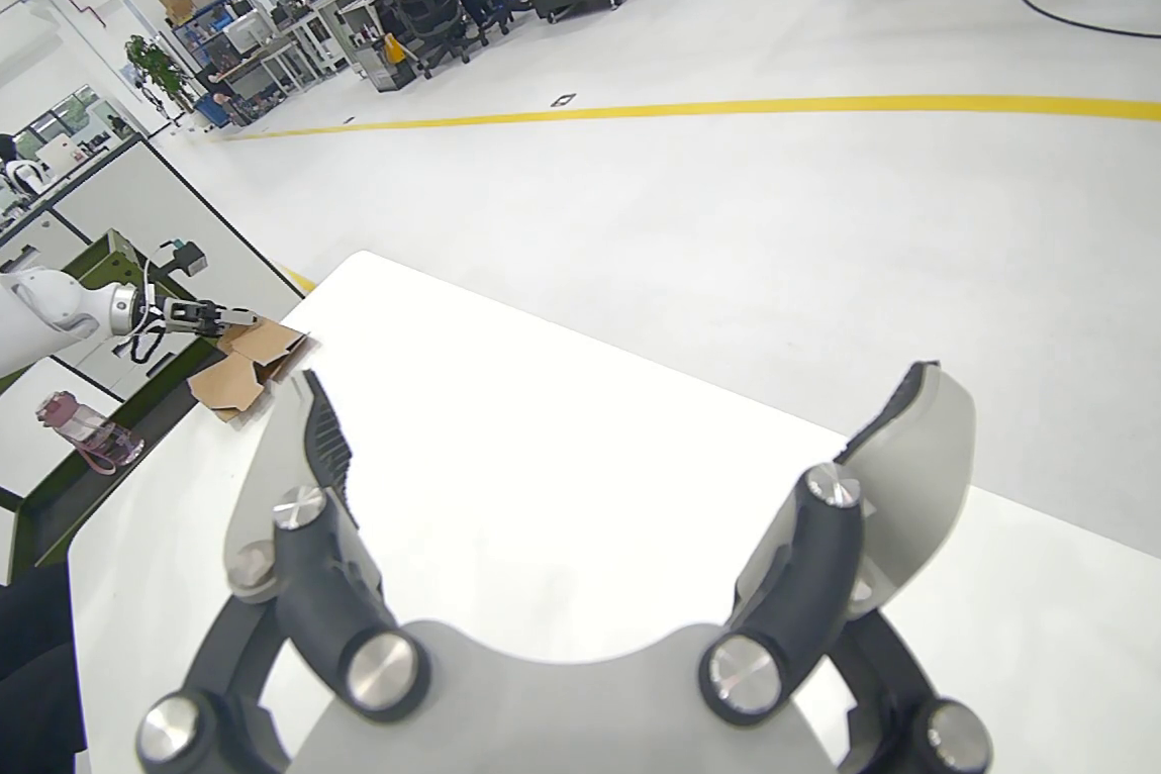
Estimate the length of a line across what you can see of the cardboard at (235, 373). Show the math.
Physical span ≈ 14.3 cm
Edge pixels: (208, 407), (276, 323)
Span in pixels = √((276 − 208)² + (407 − 323)²) = 108 px
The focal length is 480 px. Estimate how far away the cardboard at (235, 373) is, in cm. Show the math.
Depth = focal length × physical span / span in pixels = 480 × 14.3 / 108 = 63.6 cm
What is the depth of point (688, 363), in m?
1.19
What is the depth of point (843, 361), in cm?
104.4
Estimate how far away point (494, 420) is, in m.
0.45
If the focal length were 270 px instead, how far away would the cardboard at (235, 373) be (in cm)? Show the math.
Depth = focal length × physical span / span in pixels = 270 × 14.3 / 108 = 35.8 cm
